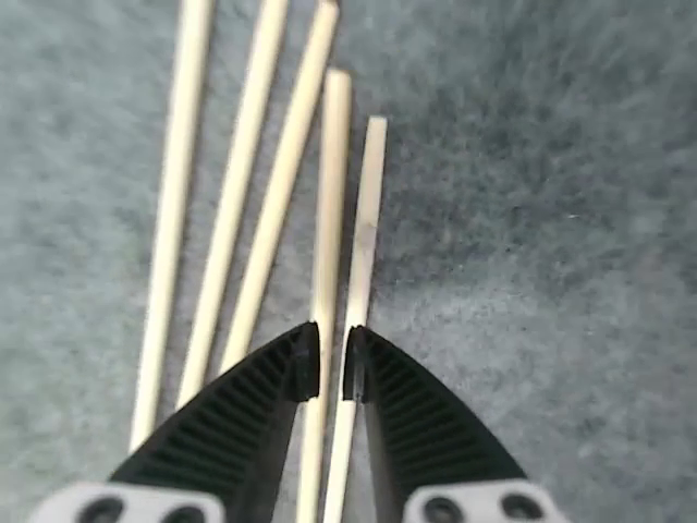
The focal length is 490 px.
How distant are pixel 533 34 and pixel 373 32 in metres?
0.037

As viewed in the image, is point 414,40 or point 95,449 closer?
point 414,40

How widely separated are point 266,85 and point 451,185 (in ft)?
0.171

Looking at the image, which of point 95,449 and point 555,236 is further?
point 95,449

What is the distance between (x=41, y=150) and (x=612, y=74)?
0.145m

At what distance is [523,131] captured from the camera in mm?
121

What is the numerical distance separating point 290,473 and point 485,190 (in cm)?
10.9

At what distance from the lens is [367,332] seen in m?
0.124

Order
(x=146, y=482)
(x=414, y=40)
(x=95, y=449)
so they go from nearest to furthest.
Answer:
(x=146, y=482), (x=414, y=40), (x=95, y=449)

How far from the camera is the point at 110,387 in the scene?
0.507ft

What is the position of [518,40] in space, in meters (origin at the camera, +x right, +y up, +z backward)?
(0.037, 0.051, -0.114)

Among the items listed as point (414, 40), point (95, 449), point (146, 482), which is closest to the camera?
point (146, 482)

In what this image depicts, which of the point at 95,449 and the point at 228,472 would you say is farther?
the point at 95,449

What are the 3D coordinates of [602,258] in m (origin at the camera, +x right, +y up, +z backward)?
(0.065, 0.001, -0.131)

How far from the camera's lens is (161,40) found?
0.389 feet

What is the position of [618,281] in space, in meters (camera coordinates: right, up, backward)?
(0.070, -0.005, -0.132)

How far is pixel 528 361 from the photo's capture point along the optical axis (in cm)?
14.2

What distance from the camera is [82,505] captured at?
69mm

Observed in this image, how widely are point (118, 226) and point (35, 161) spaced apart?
2.7cm

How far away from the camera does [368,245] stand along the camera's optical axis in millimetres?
131

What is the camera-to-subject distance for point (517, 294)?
135 millimetres

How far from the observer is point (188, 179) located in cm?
13.0

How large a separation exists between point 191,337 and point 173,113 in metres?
0.064
